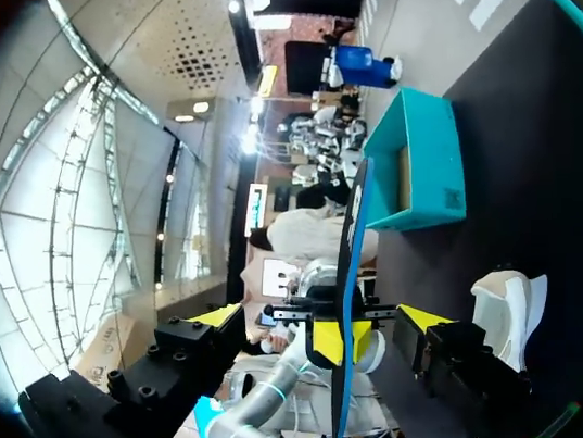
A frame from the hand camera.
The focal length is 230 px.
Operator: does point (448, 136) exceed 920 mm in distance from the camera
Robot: no
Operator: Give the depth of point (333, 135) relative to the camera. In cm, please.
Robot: about 428.5 cm
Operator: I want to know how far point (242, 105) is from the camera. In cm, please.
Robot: about 599.9 cm
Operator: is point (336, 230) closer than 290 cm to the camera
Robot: yes
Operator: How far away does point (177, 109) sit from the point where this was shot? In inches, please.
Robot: about 222.7 in
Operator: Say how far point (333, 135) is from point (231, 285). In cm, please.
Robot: about 566.6 cm
